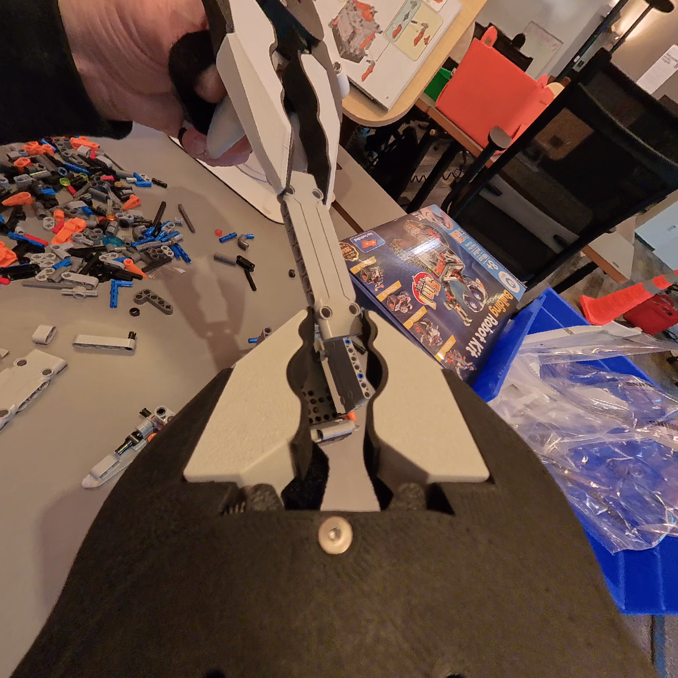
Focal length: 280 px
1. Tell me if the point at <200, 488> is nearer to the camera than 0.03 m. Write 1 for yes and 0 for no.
0
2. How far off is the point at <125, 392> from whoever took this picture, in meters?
0.221 m
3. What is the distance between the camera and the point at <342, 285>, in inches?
5.4 in
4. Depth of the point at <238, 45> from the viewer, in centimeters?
12.2 cm
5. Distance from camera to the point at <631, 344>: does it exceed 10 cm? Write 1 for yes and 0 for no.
1
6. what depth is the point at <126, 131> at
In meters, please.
0.225 m
